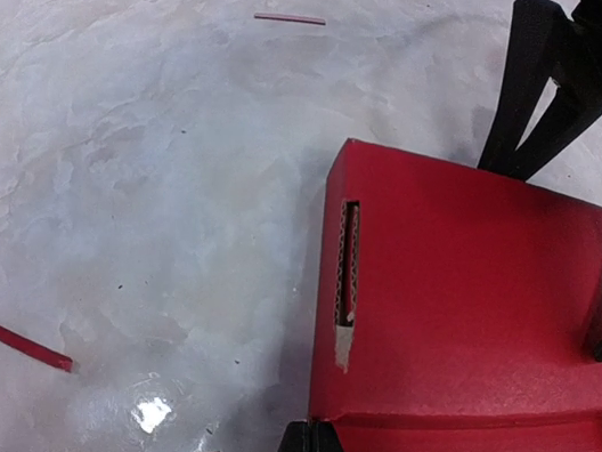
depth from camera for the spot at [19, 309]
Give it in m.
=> ~0.104 m
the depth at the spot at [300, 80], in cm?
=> ~16.3 cm
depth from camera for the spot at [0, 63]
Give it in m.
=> ~0.145 m
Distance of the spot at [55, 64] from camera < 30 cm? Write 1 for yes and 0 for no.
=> 1
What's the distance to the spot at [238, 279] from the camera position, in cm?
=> ~12.1 cm
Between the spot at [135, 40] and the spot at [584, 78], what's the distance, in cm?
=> ~18.6 cm
